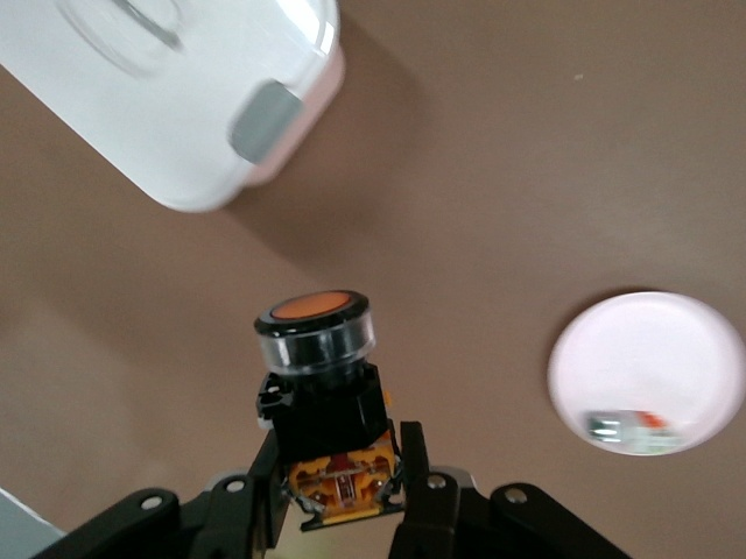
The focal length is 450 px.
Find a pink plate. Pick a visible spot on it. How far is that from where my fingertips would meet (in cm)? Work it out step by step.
Where the fingertips would meet: at (345, 445), depth ~ 16.4 cm
Pink plate: at (670, 339), depth ~ 47.7 cm
Forward = object depth - fingertip depth = 47.7 - 16.4 = 31.3 cm
Right of the fingertips ~ 32.6 cm
Down from the fingertips ~ 0.2 cm
Total distance = sqrt(forward**2 + right**2 + down**2) = sqrt(31.3**2 + 32.6**2 + 0.2**2) = 45.2 cm
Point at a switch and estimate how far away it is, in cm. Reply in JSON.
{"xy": [317, 386], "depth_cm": 13.0}
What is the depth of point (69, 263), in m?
0.603
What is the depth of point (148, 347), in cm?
60.3
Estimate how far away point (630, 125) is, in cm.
45.3
